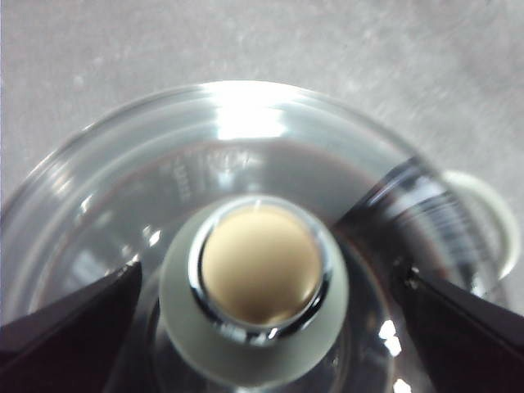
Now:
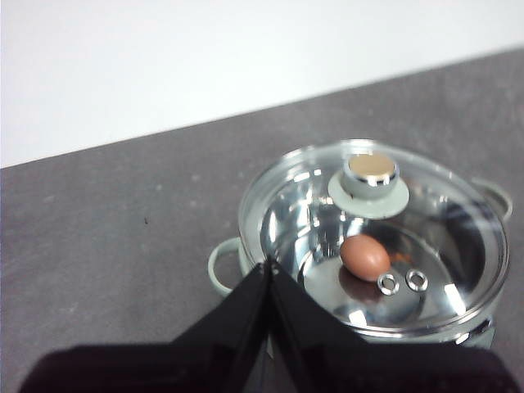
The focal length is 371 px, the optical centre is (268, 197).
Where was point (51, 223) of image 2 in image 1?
out of view
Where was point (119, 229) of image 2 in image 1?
out of view
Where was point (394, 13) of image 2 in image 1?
out of view
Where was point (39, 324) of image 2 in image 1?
out of view
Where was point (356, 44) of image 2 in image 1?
out of view
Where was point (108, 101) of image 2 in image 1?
out of view
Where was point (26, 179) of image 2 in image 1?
out of view
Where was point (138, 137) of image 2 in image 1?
out of view
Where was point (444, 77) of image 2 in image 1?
out of view
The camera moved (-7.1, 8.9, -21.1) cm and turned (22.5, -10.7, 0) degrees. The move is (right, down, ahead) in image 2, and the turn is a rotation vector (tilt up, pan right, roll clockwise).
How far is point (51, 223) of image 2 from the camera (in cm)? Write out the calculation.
In image 1: out of view, so can't triangulate
Depth ≈ 59.1 cm
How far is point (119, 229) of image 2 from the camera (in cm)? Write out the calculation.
In image 1: out of view, so can't triangulate
Depth ≈ 56.6 cm
